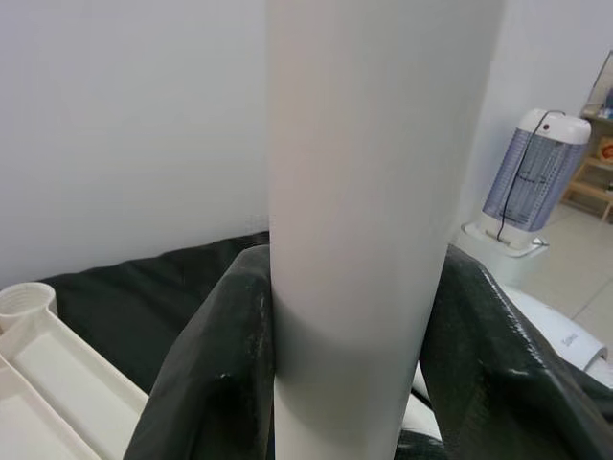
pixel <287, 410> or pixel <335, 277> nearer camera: Pixel <335, 277>
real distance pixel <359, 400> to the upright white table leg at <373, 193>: 43 mm
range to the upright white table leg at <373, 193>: 59 mm
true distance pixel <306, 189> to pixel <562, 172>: 1453 mm
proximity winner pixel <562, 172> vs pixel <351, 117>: Pixel <351, 117>
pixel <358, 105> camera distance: 55 mm
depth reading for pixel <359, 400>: 77 mm
